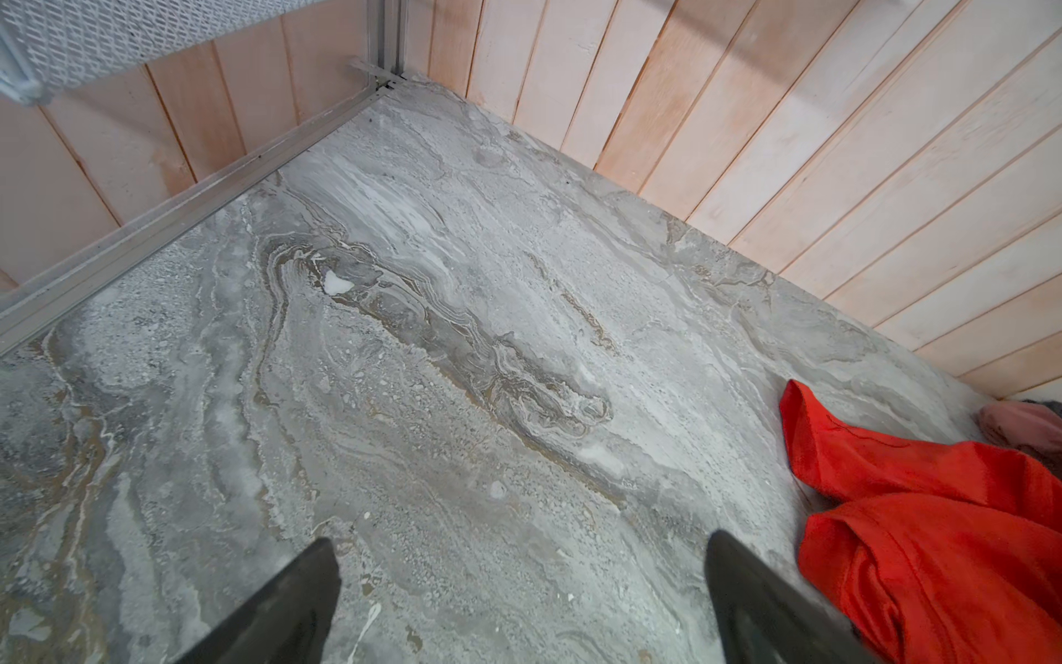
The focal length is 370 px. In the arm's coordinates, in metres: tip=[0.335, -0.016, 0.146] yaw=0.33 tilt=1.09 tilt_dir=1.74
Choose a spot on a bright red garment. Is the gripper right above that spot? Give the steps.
Bright red garment: at (935, 556)
Going straight down, the gripper lands at: (443, 588)
Gap right in the image ≈ 0.312 m
Gap up in the image ≈ 0.013 m
Image right, in the arm's axes = (cos(yaw), sin(yaw)) = (cos(0.33), sin(0.33)) = (0.946, 0.324)
Image up, in the arm's axes = (-sin(yaw), cos(yaw)) = (-0.324, 0.946)
Move = gap right × image right + gap up × image up = 0.312 × (0.946, 0.324) + 0.013 × (-0.324, 0.946) = (0.291, 0.113) m
Goal = tip + move = (0.335, -0.016) + (0.291, 0.113) = (0.626, 0.097) m
Distance to move = √(0.291² + 0.113²) = 0.312 m
Lined up (within 0.02 m)? 0.312 ≥ 0.02, so no
